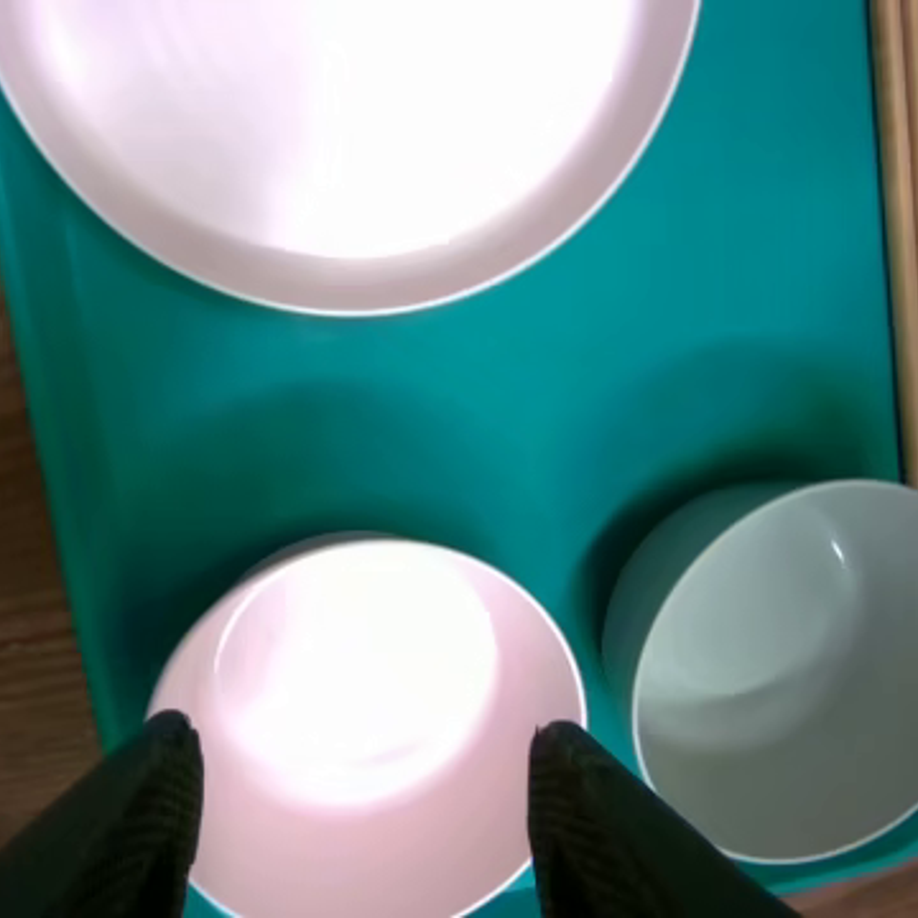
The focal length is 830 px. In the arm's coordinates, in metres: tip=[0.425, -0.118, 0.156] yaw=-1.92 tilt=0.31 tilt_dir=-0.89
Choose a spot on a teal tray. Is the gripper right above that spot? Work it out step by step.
Teal tray: pixel (501, 424)
Where the gripper would land: (280, 472)
Gap right in the image ≈ 0.068 m
Gap up in the image ≈ 0.014 m
Image right, in the arm's axes = (cos(yaw), sin(yaw)) = (cos(-1.92), sin(-1.92)) = (-0.342, -0.940)
Image up, in the arm's axes = (-sin(yaw), cos(yaw)) = (0.940, -0.342)
Move = gap right × image right + gap up × image up = 0.068 × (-0.342, -0.940) + 0.014 × (0.940, -0.342) = (-0.010, -0.069) m
New position = tip + move = (0.425, -0.118) + (-0.010, -0.069) = (0.415, -0.187) m
Length of the move = √((-0.010)² + (-0.069)²) = 0.070 m
Lined up (within 0.02 m)? 0.070 ≥ 0.02, so no
